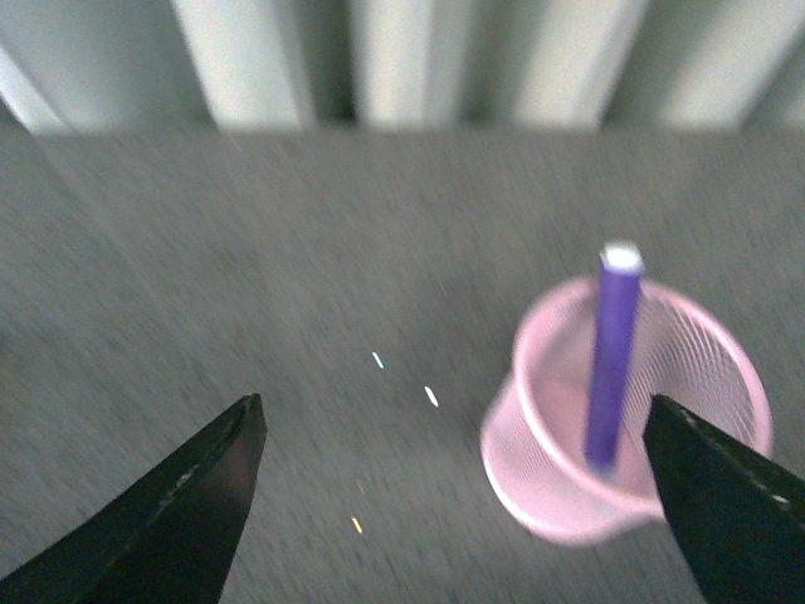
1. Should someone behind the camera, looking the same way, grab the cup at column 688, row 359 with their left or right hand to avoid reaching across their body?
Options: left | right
right
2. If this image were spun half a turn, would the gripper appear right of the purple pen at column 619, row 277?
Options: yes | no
yes
